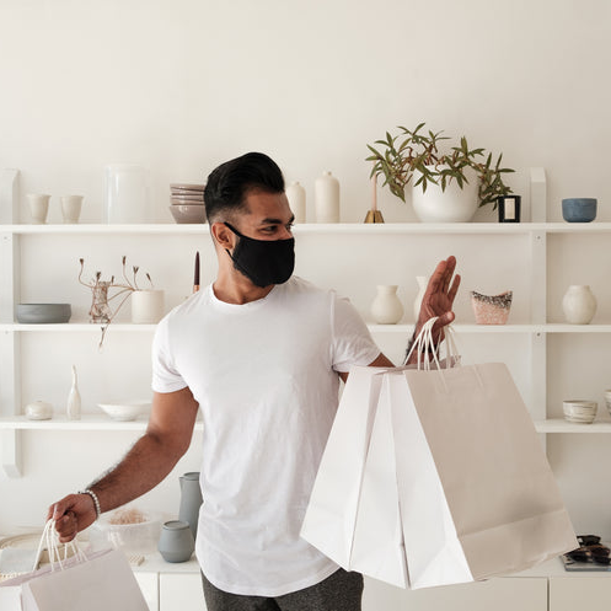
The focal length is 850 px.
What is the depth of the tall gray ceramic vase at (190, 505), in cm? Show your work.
Endpoints: (196, 471), (195, 538)
True size: about 22.2 cm
Size in pixels = sqrt((196 - 195)^2 + (538 - 471)^2) = 67 px
Depth = focal length * true size / size in pixels = 850 * 22.2 / 67 = 281.6 cm
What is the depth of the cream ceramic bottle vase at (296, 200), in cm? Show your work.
Endpoints: (292, 181), (304, 222)
True size: about 14.1 cm
Size in pixels = sqrt((304 - 292)^2 + (222 - 181)^2) = 43 px
Depth = focal length * true size / size in pixels = 850 * 14.1 / 43 = 278.7 cm
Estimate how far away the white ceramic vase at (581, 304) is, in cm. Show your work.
Endpoints: (579, 284), (579, 325)
True size: about 13.0 cm
Size in pixels = 325 - 284 = 41 px
Depth = focal length * true size / size in pixels = 850 * 13.0 / 41 = 269.5 cm
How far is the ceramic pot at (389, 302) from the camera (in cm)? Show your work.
Endpoints: (387, 284), (387, 325)
True size: about 12.9 cm
Size in pixels = 325 - 284 = 41 px
Depth = focal length * true size / size in pixels = 850 * 12.9 / 41 = 267.4 cm
